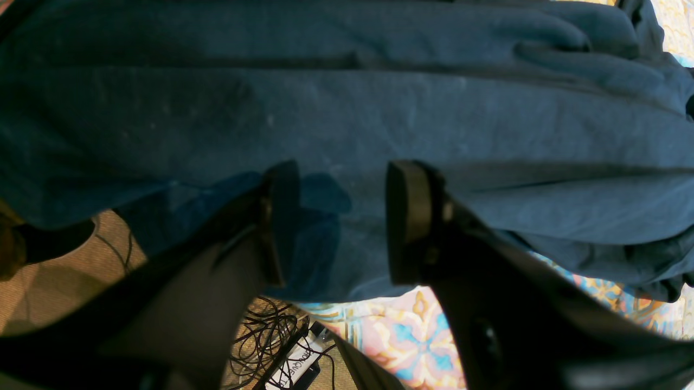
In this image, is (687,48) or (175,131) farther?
(687,48)

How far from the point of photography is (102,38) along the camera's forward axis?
0.126 metres

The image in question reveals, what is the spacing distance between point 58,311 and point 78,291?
0.068 m

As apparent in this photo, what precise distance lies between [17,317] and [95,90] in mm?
1036

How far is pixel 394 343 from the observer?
0.201 meters

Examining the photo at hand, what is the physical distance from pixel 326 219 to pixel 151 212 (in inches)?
3.19

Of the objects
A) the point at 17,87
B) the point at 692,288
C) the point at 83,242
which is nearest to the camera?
the point at 17,87

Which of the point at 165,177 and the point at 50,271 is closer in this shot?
the point at 165,177

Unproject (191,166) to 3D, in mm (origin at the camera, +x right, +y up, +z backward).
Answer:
(-74, 15, -135)

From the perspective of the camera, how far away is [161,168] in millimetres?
132

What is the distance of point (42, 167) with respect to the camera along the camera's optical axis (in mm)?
120

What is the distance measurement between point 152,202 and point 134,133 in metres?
0.031

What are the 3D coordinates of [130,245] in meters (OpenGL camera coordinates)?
(-0.616, -0.133, -0.812)

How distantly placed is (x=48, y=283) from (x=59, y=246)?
114mm

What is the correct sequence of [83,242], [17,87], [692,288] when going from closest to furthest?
[17,87]
[692,288]
[83,242]

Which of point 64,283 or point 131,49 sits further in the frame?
point 64,283

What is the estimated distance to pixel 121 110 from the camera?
0.124 metres

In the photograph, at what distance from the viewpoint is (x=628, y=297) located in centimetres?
27.1

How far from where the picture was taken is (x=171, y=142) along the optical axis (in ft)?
0.430

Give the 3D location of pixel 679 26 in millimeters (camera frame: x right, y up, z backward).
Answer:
(349, 182, -304)

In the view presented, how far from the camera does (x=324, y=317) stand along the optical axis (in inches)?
7.34

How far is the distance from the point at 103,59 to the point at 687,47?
51.2 cm

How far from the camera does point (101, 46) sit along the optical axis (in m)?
0.126
